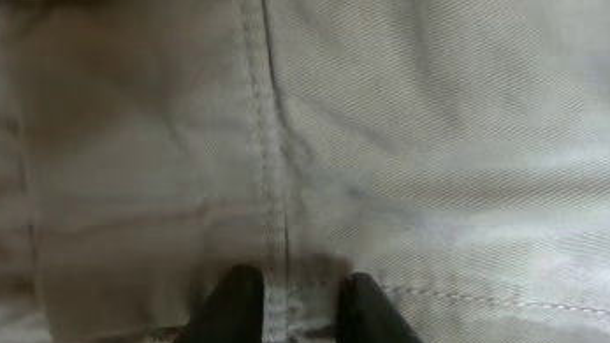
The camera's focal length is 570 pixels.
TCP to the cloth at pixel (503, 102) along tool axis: 0.4 inches.
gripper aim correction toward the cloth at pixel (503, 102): Right: 1.3 inches; up: 1.2 inches.
